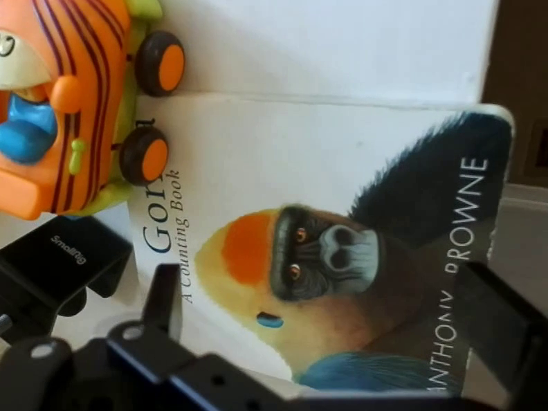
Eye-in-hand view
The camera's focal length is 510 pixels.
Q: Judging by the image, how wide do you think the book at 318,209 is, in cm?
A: 18.6 cm, roughly.
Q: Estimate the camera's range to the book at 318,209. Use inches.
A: 9.5 in from the camera.
